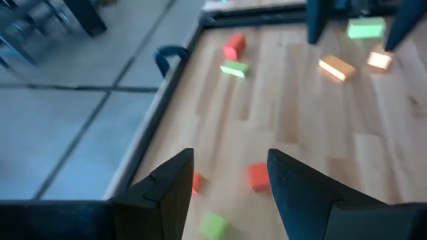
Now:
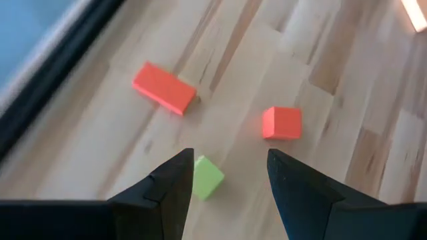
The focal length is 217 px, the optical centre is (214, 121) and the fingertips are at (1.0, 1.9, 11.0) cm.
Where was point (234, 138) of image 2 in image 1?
[233, 197]
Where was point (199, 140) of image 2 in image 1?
[211, 207]
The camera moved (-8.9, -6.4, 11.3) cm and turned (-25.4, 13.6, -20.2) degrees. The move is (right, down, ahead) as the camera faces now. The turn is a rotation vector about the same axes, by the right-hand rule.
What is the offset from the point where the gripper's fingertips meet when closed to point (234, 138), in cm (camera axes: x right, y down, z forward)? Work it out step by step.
Same point in image 1: (233, 197)
Lens distortion: small
With the camera's turn undone = (233, 197) rotated by (25.4, -13.6, 20.2) degrees = (172, 92)
Parallax in x = 172 - 234 = -62 px
Pixels from centre = 172 - 214 = -42 px
Depth = (focal length · move right - pixels from centre · move ahead) / parallax = (217 · (-8.9) - (-42) · 11.3) / (-62) = (-1931.3 - (-474.6)) / (-62) = -1456.7 / (-62) = 23.5 cm
Right of the camera = (x - centre x) · depth / focal length = (234 - 214) · 23.5 / 217 = 2.2 cm
Down from the camera = (y - centre y) · depth / focal length = (138 - 121) · 23.5 / 217 = 1.8 cm
From the fingertips = (right, down, depth) - fingertips = (2.2, 1.8, 23.5) - (1.0, 1.9, 11.0) = (1.2, -0.1, 12.5) cm
Would closing now pinch that exact spot? no
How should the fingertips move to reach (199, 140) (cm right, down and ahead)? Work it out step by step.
Same point in image 1: (211, 207)
Lens distortion: small
With the camera's turn undone = (211, 207) rotated by (25.4, -13.6, 20.2) degrees = (148, 94)
Parallax in x = 148 - 199 = -51 px
Pixels from centre = 148 - 214 = -66 px
Depth = (focal length · move right - pixels from centre · move ahead) / parallax = (217 · (-8.9) - (-66) · 11.3) / (-51) = (-1931.3 - (-745.8)) / (-51) = -1185.5 / (-51) = 23.2 cm
Right of the camera = (x - centre x) · depth / focal length = (199 - 214) · 23.2 / 217 = -1.6 cm
Down from the camera = (y - centre y) · depth / focal length = (140 - 121) · 23.2 / 217 = 2.0 cm
From the fingertips = (right, down, depth) - fingertips = (-1.6, 2.0, 23.2) - (1.0, 1.9, 11.0) = (-2.6, 0.1, 12.2) cm
Would closing now pinch that exact spot? no
